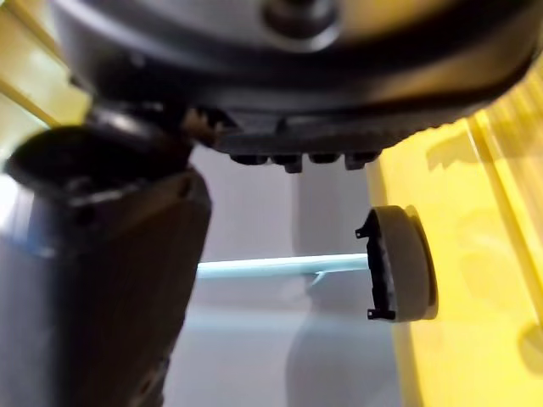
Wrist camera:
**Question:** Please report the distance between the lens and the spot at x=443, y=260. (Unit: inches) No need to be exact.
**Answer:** 8 in.

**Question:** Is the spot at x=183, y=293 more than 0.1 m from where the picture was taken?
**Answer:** no

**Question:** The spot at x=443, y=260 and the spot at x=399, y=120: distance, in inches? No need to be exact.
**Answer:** 8 in or so.

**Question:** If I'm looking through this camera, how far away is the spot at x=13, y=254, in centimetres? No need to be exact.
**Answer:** About 4 cm.

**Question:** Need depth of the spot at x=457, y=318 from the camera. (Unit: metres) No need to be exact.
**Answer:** Close to 0.20 m.

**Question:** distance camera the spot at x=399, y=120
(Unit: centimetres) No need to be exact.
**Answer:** Roughly 5 cm.

